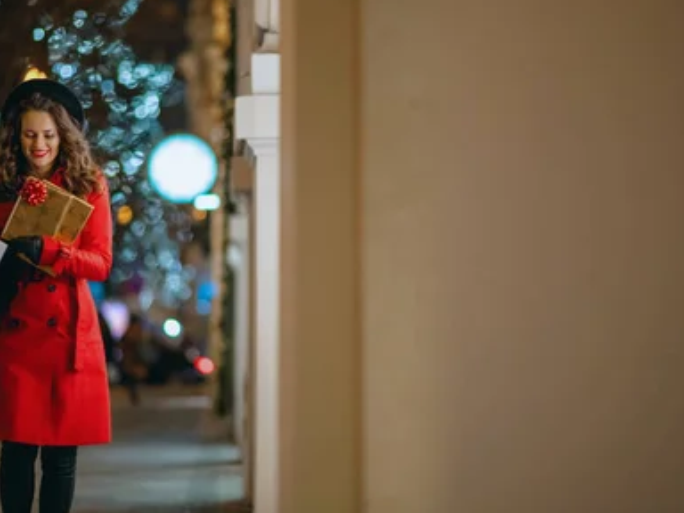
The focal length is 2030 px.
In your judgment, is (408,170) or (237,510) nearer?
(408,170)

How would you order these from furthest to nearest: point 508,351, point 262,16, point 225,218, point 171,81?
point 171,81, point 225,218, point 262,16, point 508,351

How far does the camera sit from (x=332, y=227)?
642cm

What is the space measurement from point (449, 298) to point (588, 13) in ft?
3.27

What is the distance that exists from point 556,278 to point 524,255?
0.12 metres

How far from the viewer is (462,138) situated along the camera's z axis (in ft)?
20.8

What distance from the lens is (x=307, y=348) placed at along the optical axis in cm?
644

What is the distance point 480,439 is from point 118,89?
23.0 m

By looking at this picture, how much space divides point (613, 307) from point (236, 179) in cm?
985

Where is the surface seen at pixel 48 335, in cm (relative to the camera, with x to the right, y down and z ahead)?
(-117, 32, 811)

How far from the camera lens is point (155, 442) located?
22.9m

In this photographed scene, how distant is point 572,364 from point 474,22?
3.64 ft

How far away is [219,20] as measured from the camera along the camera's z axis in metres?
38.5

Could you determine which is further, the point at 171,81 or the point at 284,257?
the point at 171,81

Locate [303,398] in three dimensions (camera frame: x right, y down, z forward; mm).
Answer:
(-122, 449, 6444)

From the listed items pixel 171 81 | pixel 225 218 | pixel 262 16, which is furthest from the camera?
pixel 171 81

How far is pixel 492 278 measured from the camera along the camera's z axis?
248 inches

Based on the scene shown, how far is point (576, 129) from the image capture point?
633 centimetres

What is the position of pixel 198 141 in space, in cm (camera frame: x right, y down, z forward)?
(-153, -123, 2163)

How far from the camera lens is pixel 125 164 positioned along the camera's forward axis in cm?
3251

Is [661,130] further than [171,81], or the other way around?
[171,81]

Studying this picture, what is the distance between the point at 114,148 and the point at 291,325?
26120 mm

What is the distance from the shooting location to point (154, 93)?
31544mm
